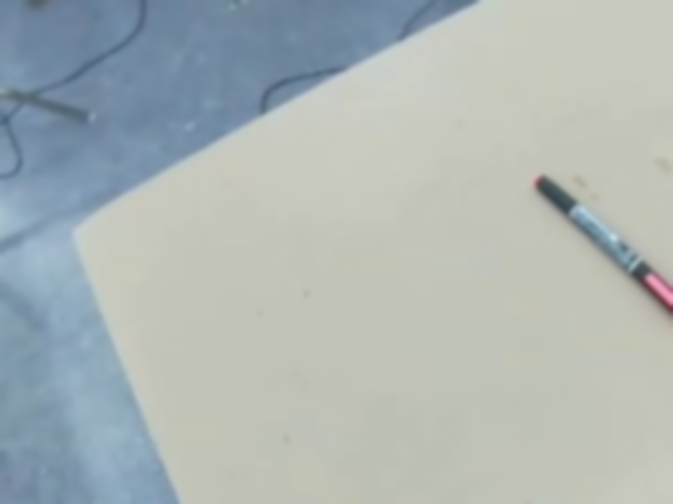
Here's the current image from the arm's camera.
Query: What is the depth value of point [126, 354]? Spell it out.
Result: Fifty-two centimetres.
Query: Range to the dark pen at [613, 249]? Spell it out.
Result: Forty-eight centimetres.
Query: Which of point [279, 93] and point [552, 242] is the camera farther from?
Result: Point [279, 93].
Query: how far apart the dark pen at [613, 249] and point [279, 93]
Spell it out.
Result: One hundred thirty-two centimetres.
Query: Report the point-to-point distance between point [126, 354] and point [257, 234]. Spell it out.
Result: Twelve centimetres.
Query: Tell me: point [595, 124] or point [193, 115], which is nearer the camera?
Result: Point [595, 124].
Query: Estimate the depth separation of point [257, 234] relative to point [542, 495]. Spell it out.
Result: Eleven centimetres.
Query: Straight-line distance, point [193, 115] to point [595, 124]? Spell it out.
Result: One hundred thirty-two centimetres.
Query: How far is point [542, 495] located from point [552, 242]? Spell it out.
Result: Sixteen centimetres.
